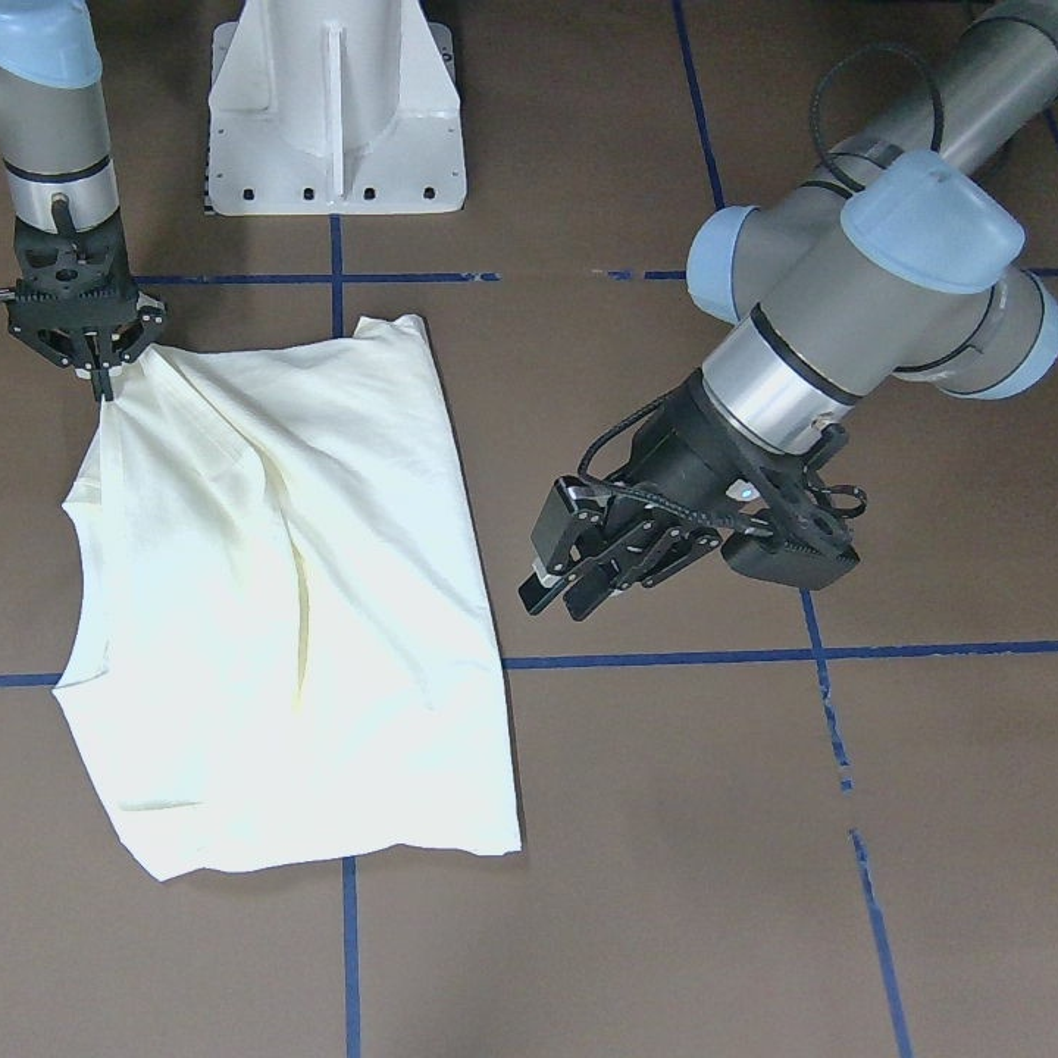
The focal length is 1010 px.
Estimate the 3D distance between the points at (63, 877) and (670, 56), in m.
1.046
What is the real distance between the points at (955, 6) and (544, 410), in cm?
77.2
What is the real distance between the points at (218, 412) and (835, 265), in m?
0.548
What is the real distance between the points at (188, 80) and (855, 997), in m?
1.067
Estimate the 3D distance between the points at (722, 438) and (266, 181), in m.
0.649
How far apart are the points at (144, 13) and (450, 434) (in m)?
0.637
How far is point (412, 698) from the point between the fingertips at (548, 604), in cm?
17.4
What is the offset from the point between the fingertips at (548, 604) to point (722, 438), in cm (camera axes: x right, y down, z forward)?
7.5, -9.7, -13.1
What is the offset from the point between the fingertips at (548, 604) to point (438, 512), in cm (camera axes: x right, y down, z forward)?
-6.8, -6.6, 20.7
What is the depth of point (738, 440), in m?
0.537
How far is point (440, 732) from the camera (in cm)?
79.6
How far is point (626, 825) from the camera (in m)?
0.789
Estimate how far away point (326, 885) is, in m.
0.761
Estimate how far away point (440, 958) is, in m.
0.746
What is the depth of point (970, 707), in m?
0.845
